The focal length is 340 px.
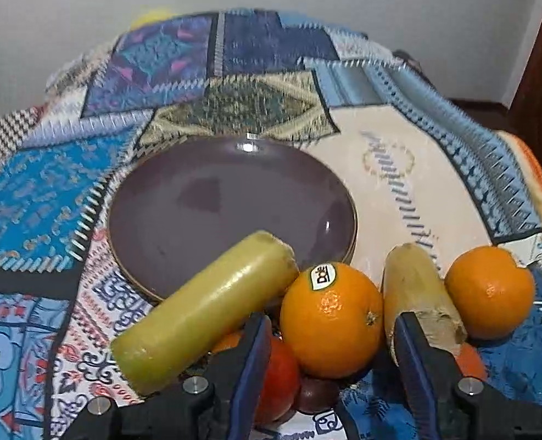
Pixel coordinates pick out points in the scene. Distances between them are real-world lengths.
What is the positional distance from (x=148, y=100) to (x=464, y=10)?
173.3cm

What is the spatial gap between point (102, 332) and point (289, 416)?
0.125m

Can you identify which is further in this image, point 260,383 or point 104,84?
point 104,84

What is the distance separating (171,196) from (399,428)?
0.245 meters

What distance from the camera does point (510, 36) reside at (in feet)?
4.765

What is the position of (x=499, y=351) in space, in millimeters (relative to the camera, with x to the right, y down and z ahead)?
(156, 93, 183)

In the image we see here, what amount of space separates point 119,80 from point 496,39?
2033mm

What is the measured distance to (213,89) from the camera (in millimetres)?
476

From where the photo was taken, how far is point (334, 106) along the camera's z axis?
0.446m

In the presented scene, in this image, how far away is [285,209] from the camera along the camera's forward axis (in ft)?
0.918

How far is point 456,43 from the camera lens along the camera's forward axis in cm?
148.2

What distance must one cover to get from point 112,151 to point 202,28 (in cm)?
32.7

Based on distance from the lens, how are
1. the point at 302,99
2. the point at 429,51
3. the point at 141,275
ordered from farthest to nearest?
the point at 429,51 → the point at 302,99 → the point at 141,275

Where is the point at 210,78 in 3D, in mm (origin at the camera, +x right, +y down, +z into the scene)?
(-101, -218, 488)

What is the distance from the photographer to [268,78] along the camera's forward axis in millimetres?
488

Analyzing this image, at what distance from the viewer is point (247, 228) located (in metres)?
0.262

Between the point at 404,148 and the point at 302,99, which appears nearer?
the point at 404,148

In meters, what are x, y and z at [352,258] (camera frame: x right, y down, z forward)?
(0.061, 0.029, 0.246)

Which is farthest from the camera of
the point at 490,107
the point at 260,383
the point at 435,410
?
the point at 490,107

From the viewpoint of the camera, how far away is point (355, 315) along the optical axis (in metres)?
0.158

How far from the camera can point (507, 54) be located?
5.079 ft

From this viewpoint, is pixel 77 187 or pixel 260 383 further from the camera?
pixel 77 187

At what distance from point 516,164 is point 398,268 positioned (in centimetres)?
23.2
